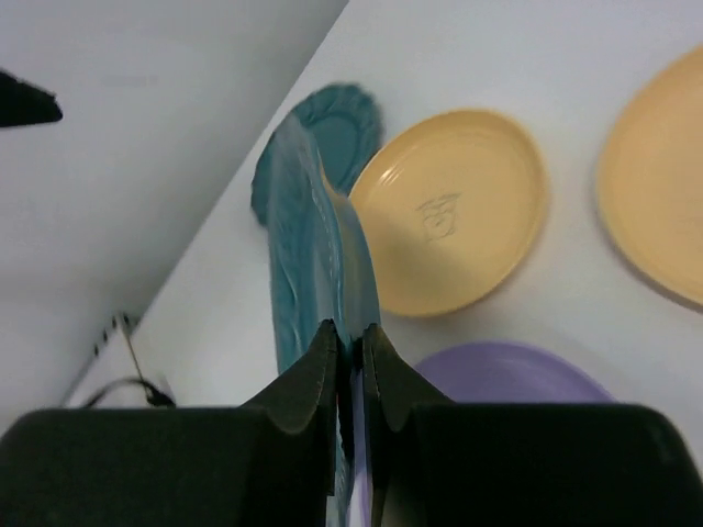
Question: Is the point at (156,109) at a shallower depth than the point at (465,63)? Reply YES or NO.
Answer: NO

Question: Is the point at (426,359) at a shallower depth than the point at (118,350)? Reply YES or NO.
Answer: YES

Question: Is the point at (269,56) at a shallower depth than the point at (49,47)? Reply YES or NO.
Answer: NO

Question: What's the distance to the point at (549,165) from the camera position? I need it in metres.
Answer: 0.348 m

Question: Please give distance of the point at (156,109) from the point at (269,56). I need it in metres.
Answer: 0.196 m

